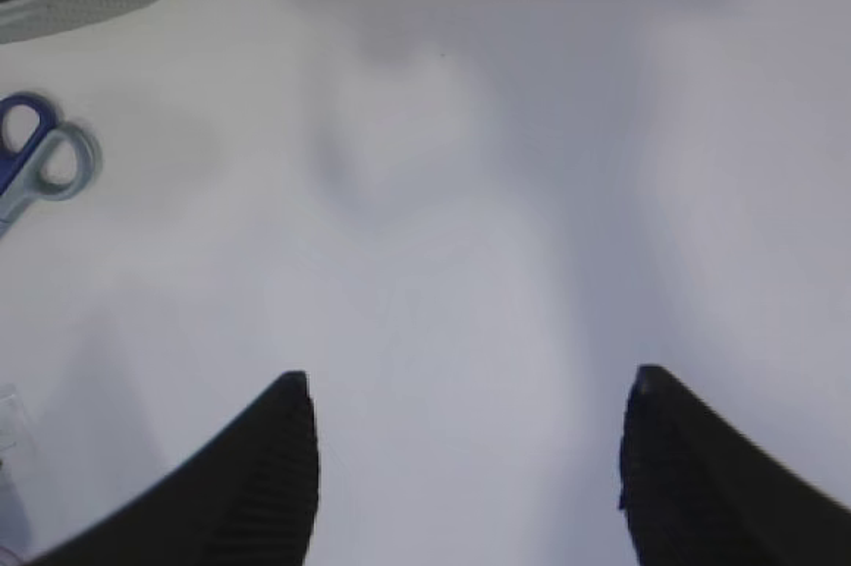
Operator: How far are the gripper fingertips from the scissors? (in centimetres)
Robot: 29.4 cm.
